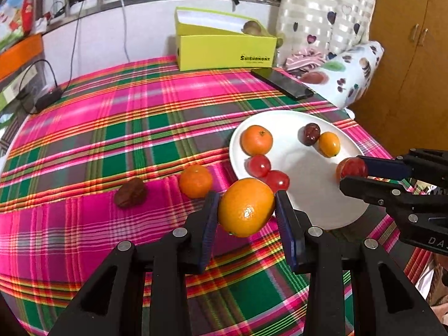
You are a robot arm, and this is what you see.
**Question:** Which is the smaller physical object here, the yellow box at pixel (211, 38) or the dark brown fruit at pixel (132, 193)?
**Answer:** dark brown fruit

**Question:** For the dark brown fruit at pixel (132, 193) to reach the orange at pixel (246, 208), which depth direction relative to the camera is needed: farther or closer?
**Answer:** closer

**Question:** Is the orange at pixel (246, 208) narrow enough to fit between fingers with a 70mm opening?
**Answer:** yes

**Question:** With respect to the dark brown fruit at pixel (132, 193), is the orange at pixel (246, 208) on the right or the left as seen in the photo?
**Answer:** right

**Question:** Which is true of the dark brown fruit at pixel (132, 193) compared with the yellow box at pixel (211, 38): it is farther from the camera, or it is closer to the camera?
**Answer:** closer

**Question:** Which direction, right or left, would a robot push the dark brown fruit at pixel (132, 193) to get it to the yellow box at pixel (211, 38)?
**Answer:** right

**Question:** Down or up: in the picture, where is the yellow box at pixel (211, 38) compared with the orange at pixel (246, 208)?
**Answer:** up

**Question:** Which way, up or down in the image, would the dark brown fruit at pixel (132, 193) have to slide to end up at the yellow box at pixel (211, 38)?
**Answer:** up

